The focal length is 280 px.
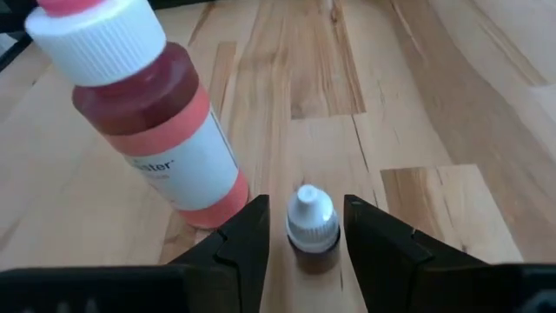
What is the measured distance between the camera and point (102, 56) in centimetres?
6.3

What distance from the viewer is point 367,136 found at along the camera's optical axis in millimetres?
149

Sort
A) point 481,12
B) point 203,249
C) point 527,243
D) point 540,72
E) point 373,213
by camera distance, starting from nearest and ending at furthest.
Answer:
point 203,249 → point 373,213 → point 527,243 → point 540,72 → point 481,12

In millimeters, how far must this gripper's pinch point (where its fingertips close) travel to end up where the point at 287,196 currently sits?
27

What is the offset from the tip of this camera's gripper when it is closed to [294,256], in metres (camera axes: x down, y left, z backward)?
(0.022, 0.005, -0.008)

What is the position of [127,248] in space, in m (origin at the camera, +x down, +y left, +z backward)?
(0.042, 0.073, -0.130)

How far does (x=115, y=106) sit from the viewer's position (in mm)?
71

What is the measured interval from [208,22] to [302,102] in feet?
0.482

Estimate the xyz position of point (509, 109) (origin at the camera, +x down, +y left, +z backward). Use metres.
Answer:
(-0.026, -0.120, -0.147)

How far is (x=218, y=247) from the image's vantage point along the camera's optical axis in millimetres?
65

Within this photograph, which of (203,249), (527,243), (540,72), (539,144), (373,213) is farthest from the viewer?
(540,72)

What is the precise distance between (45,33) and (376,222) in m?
0.092

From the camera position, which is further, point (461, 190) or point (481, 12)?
point (481, 12)

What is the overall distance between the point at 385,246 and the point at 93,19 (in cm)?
8.5

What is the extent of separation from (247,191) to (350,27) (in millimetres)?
160

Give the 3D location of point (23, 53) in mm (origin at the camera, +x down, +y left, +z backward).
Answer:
(-103, 256, -274)

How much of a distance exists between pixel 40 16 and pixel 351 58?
0.555ft

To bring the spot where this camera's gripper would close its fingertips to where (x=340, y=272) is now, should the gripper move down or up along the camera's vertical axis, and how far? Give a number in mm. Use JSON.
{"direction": "down", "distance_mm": 27}

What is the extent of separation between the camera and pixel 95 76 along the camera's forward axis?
0.215 ft

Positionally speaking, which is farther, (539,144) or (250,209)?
(539,144)

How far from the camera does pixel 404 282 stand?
6.2cm

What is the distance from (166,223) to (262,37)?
0.162 metres

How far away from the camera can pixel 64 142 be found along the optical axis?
0.601 ft

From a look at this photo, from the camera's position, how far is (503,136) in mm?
137

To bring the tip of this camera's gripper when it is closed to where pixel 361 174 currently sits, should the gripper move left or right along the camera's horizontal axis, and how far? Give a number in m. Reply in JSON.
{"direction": "right", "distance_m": 0.028}

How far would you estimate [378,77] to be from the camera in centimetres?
17.7

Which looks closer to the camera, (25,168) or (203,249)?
(203,249)
